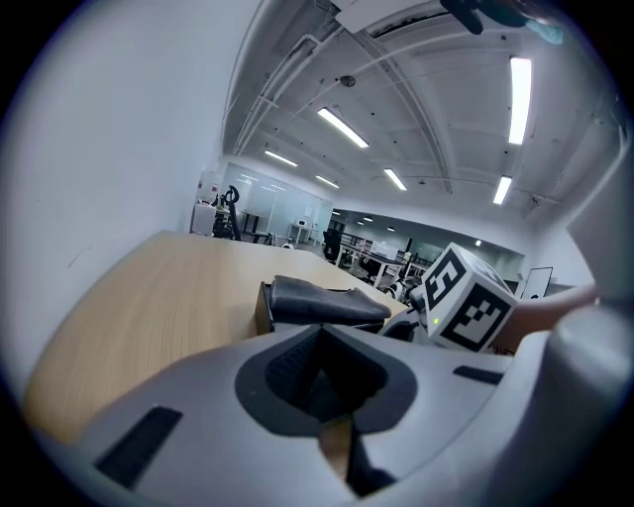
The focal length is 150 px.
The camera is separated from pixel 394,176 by 11.5 ft.
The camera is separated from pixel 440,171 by 10.2 ft.
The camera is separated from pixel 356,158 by 14.5 ft.
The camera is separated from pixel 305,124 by 10.7 ft.
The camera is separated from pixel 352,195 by 18.5 ft.
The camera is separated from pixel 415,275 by 15.4 ft.
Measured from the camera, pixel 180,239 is 1.9 ft away.
